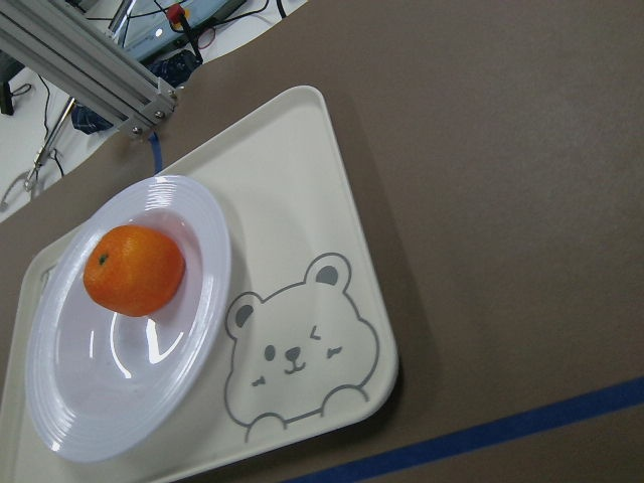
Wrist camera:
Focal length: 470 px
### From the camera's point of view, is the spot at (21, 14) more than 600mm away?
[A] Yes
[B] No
B

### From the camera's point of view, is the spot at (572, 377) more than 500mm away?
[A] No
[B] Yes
A

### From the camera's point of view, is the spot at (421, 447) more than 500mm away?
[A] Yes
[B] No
B

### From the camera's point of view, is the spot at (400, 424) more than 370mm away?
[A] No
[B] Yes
A

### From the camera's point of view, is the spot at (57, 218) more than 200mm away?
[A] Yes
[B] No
A

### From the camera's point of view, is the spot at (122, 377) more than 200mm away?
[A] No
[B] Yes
B

